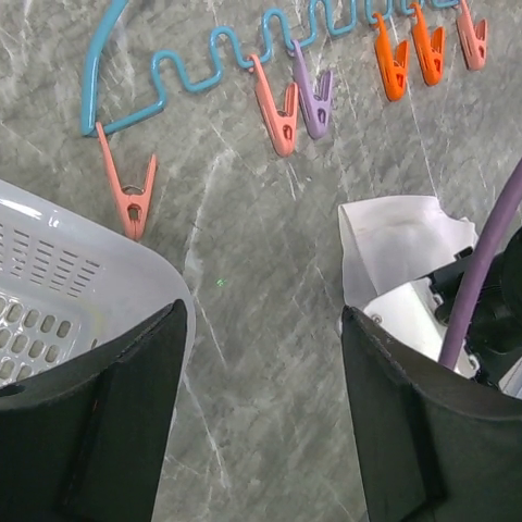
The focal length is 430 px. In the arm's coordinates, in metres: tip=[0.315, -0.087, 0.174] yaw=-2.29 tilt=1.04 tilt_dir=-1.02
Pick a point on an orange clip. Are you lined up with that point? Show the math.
Orange clip: at (394, 70)
Going straight down, the gripper lands at: (166, 307)
Offset right in the image: about 0.193 m
Offset up in the image: about 0.215 m
Image right, in the arm's axes = (cos(yaw), sin(yaw)) = (cos(-2.29), sin(-2.29)) = (-0.659, -0.752)
Image up, in the arm's axes = (-sin(yaw), cos(yaw)) = (0.752, -0.659)
Move = offset right * image right + offset up * image up = 0.193 * (-0.659, -0.752) + 0.215 * (0.752, -0.659) = (0.034, -0.287) m
Target = tip + move = (0.315, -0.087) + (0.034, -0.287) = (0.349, -0.374) m
Length of the move = sqrt(0.034^2 + (-0.287)^2) = 0.289 m
Lined up (within 0.02 m)? 0.289 >= 0.02, so no
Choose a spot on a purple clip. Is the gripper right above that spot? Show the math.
Purple clip: at (317, 106)
Going straight down, the gripper lands at: (166, 307)
Offset right in the image: about 0.111 m
Offset up in the image: about 0.163 m
Image right, in the arm's axes = (cos(yaw), sin(yaw)) = (cos(-2.29), sin(-2.29)) = (-0.659, -0.752)
Image up, in the arm's axes = (-sin(yaw), cos(yaw)) = (0.752, -0.659)
Move = offset right * image right + offset up * image up = 0.111 * (-0.659, -0.752) + 0.163 * (0.752, -0.659) = (0.049, -0.191) m
Target = tip + move = (0.315, -0.087) + (0.049, -0.191) = (0.364, -0.278) m
Length of the move = sqrt(0.049^2 + (-0.191)^2) = 0.197 m
Lined up (within 0.02 m)? 0.197 >= 0.02, so no
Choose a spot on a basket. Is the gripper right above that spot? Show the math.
Basket: at (38, 285)
Going straight down, the gripper lands at: (166, 307)
Offset right in the image: about -0.077 m
Offset up in the image: about 0.012 m
Image right, in the arm's axes = (cos(yaw), sin(yaw)) = (cos(-2.29), sin(-2.29)) = (-0.659, -0.752)
Image up, in the arm's axes = (-sin(yaw), cos(yaw)) = (0.752, -0.659)
Move = offset right * image right + offset up * image up = -0.077 * (-0.659, -0.752) + 0.012 * (0.752, -0.659) = (0.060, 0.050) m
Target = tip + move = (0.315, -0.087) + (0.060, 0.050) = (0.375, -0.037) m
Length of the move = sqrt(0.060^2 + 0.050^2) = 0.078 m
Lined up (within 0.02 m)? 0.078 >= 0.02, so no
